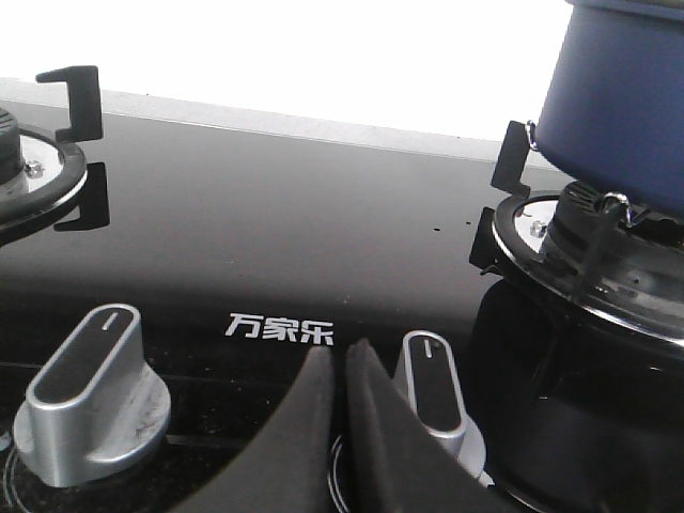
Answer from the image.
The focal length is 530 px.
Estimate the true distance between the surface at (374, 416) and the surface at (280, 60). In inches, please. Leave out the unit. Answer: 19.4
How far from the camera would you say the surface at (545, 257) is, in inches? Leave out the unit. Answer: 12.0
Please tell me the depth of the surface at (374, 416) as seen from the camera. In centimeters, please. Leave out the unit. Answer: 8.3
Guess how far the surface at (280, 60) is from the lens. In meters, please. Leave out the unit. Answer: 0.528
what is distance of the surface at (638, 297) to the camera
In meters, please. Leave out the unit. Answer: 0.275
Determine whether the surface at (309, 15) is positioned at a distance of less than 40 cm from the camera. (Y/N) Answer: N.
